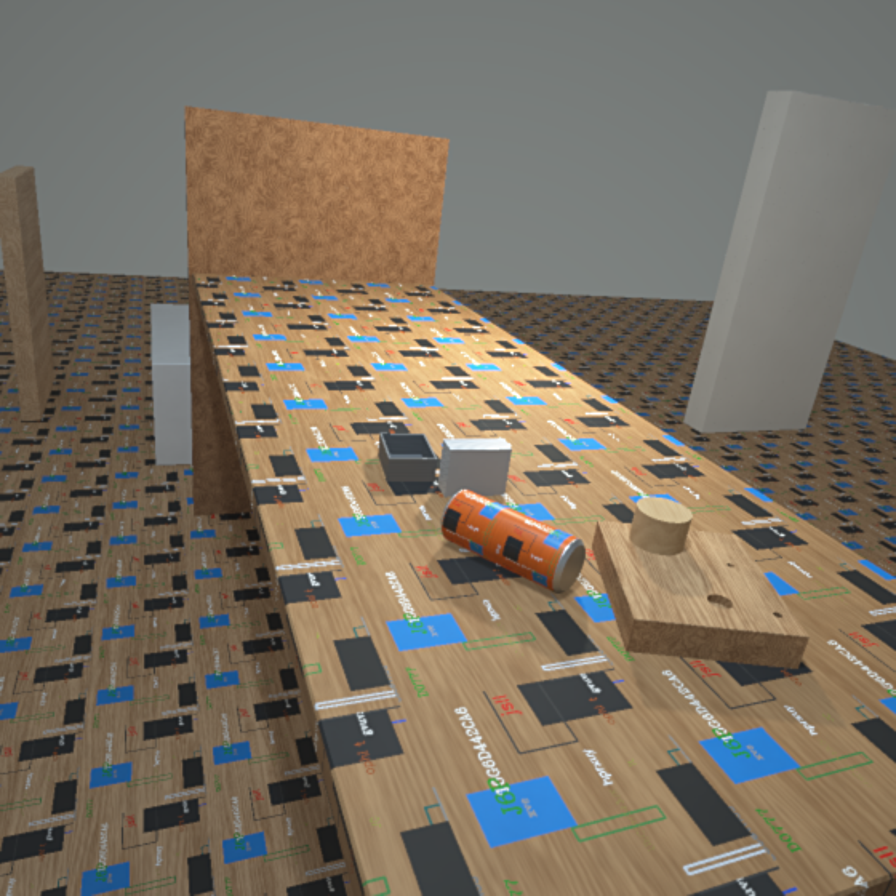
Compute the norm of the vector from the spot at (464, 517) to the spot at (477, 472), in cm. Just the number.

13.3

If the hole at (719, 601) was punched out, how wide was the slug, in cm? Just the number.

2.1

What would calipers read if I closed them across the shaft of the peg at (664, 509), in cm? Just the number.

5.2

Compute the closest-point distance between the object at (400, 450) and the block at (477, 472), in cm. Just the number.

0.9

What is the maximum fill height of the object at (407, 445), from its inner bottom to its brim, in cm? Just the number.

2.7

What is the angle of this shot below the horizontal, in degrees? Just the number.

23

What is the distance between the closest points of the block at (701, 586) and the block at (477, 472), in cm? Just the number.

13.0

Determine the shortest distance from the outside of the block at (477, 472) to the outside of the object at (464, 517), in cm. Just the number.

7.2

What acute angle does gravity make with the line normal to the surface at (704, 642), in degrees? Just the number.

90

